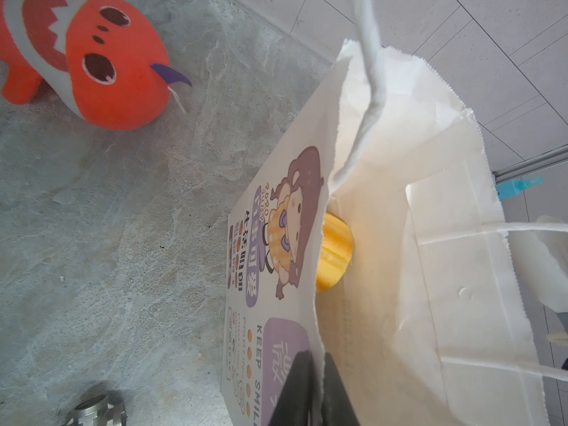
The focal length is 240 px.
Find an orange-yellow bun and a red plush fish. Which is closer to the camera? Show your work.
Orange-yellow bun: pixel (338, 241), depth ≈ 26.4 cm
Red plush fish: pixel (90, 46), depth ≈ 21.1 cm
Depths: 21.1 < 26.4
Closer to the camera: red plush fish
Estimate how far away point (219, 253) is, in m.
0.318
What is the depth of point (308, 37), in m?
0.489
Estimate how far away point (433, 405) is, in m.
0.182
